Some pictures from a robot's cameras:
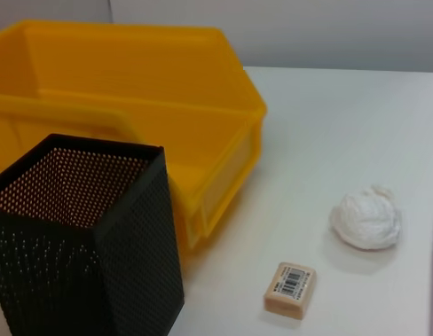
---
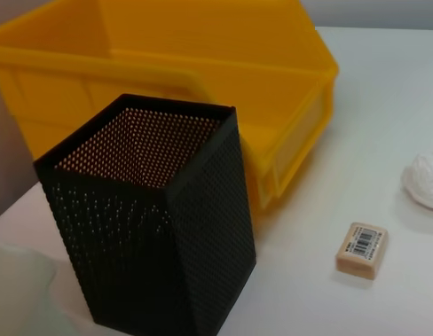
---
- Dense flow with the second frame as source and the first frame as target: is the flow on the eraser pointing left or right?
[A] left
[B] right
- A
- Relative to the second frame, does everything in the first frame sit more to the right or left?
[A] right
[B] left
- B
